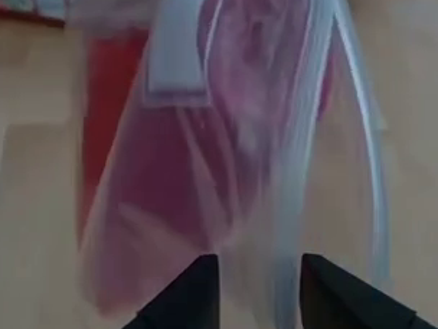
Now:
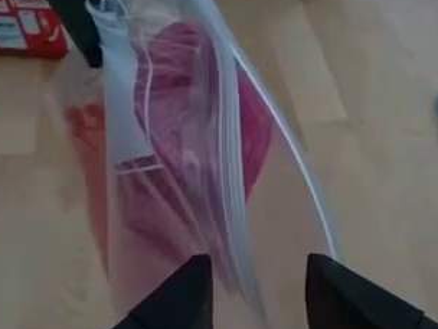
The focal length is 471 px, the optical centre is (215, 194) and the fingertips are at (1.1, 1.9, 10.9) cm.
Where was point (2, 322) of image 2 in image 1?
[17, 301]
